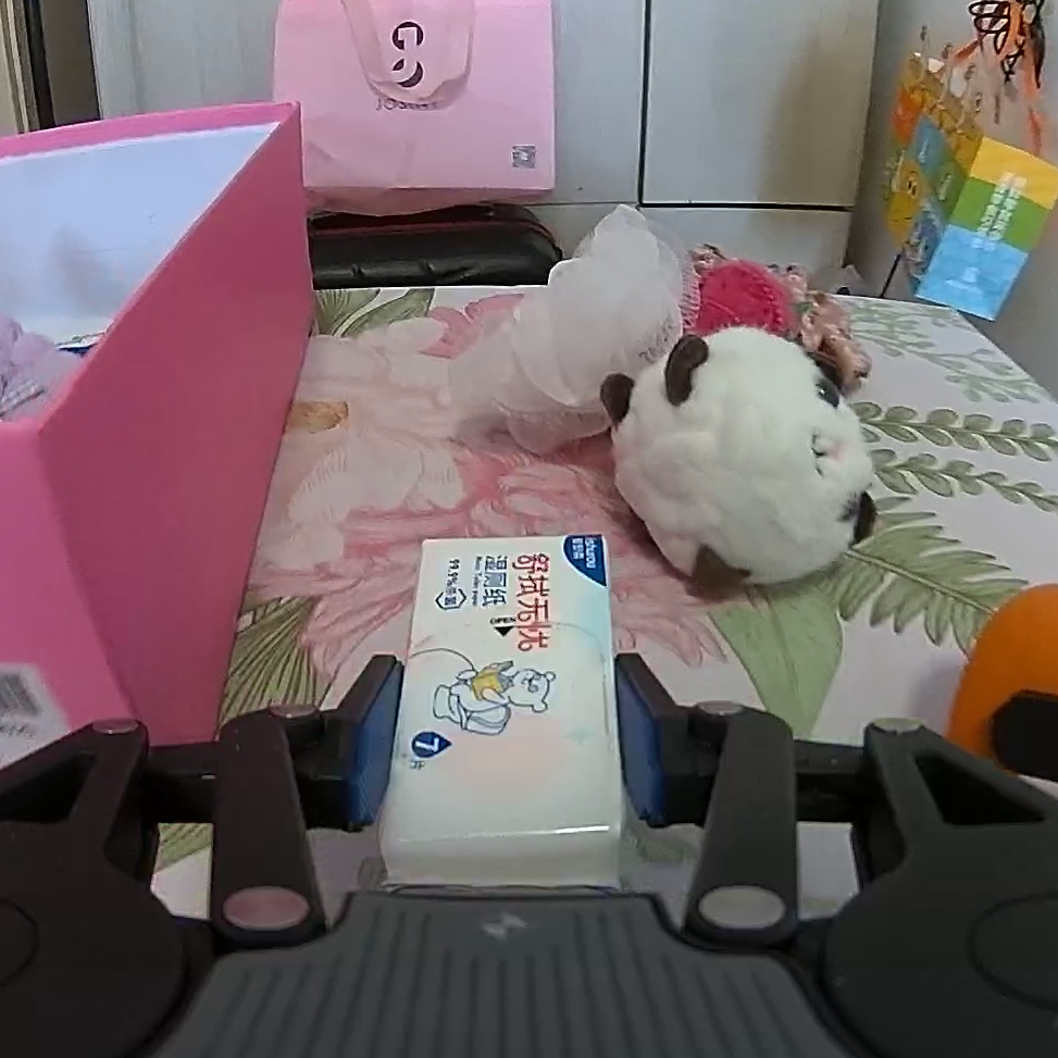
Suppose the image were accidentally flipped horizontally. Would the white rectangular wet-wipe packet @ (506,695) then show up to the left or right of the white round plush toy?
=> right
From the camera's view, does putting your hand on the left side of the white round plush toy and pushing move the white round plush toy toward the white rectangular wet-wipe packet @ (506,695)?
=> no
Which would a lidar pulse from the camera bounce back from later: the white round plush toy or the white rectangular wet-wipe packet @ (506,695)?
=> the white round plush toy
